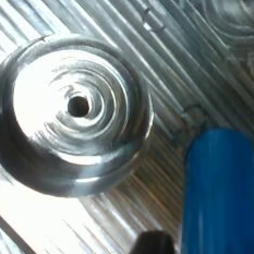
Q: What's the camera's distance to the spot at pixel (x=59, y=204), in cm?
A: 16.9 cm.
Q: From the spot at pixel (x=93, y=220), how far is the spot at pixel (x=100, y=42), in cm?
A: 4.5 cm.
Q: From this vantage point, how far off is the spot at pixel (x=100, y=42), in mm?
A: 160 mm.
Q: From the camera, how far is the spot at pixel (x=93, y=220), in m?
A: 0.169 m.
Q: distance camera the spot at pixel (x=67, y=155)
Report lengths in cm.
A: 17.0 cm.
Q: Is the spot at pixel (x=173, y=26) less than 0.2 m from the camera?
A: Yes.
